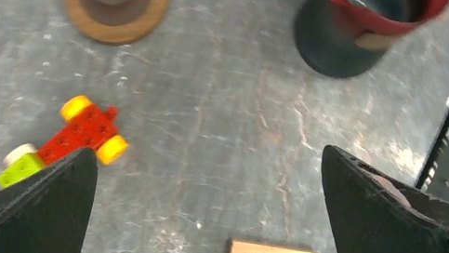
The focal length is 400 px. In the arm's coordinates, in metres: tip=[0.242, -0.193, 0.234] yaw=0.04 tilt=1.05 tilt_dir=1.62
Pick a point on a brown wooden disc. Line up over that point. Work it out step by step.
Brown wooden disc: at (116, 19)
Going straight down, the gripper lands at: (211, 165)
Error right in the picture ≈ -0.087 m
Error up in the picture ≈ 0.133 m
Picture right, in the arm's axes = (cos(yaw), sin(yaw)) = (cos(0.04), sin(0.04)) = (0.999, 0.040)
Picture up, in the arm's axes = (-sin(yaw), cos(yaw)) = (-0.040, 0.999)
Move = error right × picture right + error up × picture up = -0.087 × (0.999, 0.040) + 0.133 × (-0.040, 0.999) = (-0.092, 0.129) m
Goal = tip + move = (0.242, -0.193) + (-0.092, 0.129) = (0.150, -0.064) m
Distance to move = √((-0.092)² + 0.129²) = 0.158 m
Lined up to begin with (within 0.02 m)? 0.158 ≥ 0.02, so no
